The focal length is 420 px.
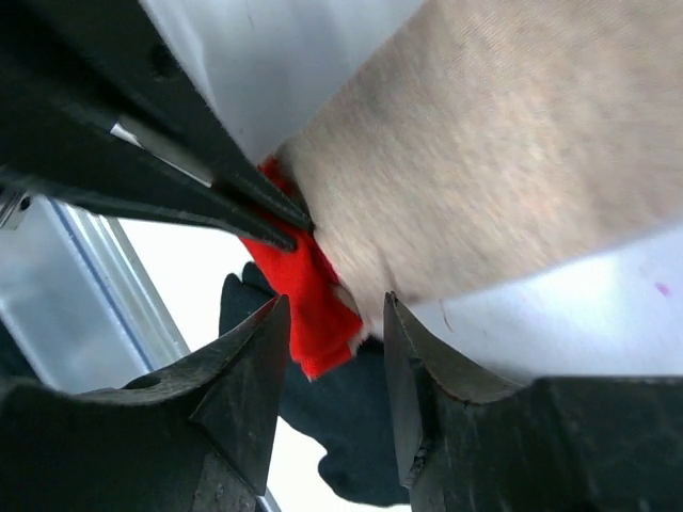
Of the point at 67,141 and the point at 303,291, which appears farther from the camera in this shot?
the point at 303,291

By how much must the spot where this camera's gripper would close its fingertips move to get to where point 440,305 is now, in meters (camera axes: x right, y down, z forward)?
(0.038, 0.001, 0.005)

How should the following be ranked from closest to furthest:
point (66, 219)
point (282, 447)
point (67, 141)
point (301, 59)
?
point (67, 141) → point (301, 59) → point (282, 447) → point (66, 219)

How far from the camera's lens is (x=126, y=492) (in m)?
0.051

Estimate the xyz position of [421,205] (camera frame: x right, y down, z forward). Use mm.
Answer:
(23, -16, 137)

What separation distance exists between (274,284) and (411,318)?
6.9 centimetres

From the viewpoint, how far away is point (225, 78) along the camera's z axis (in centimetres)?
17.1

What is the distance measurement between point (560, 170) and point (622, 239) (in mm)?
25

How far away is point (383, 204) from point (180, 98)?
2.74 inches

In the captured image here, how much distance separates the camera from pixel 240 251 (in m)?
0.214

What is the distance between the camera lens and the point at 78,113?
3.56 inches

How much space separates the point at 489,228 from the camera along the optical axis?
12.7cm

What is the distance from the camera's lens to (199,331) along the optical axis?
11.06 inches

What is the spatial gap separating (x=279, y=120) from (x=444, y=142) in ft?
0.234

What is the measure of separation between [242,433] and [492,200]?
9.0 cm

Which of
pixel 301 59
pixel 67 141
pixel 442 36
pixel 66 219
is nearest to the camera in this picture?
pixel 67 141

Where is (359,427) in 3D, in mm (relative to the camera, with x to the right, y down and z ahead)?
(4, 83, 201)

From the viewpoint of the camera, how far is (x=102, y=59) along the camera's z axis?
0.089 m

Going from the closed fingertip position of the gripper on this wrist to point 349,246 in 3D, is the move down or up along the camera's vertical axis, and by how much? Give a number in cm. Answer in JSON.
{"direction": "up", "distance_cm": 2.1}

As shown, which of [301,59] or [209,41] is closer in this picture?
[301,59]

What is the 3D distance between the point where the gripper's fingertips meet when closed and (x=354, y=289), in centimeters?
1.9

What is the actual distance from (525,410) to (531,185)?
9.0 cm

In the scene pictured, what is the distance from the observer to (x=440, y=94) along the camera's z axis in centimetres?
11.7

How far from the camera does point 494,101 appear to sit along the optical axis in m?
0.110

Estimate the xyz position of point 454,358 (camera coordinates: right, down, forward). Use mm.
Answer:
(22, 22, 89)

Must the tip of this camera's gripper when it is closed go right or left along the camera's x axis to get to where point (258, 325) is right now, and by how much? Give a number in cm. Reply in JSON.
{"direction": "left", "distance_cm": 1.9}

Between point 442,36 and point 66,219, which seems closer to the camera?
point 442,36
